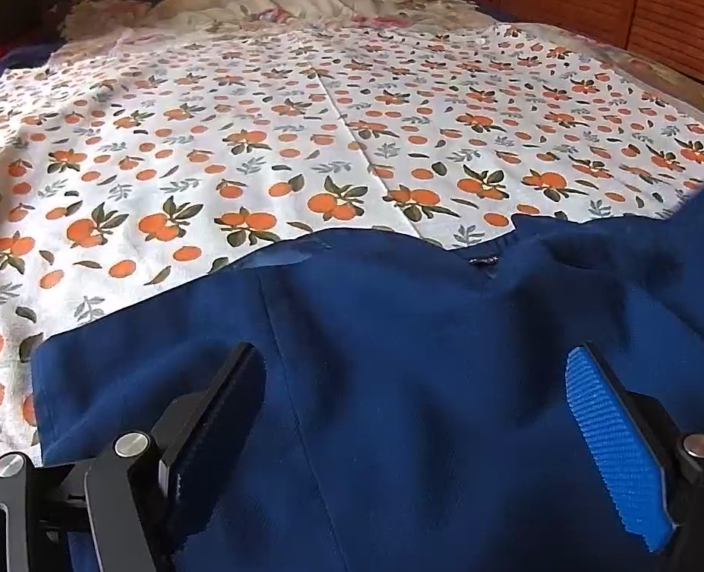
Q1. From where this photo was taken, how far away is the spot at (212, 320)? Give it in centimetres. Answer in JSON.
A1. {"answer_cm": 24.2}

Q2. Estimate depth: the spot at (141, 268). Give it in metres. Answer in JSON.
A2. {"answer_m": 0.299}

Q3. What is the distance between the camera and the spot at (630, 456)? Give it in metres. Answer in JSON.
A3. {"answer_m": 0.075}

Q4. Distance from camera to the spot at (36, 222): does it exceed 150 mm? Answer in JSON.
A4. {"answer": true}

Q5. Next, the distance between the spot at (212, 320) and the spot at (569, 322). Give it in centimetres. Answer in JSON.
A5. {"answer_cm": 18.8}

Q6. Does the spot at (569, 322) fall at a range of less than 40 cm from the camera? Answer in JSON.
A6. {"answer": true}

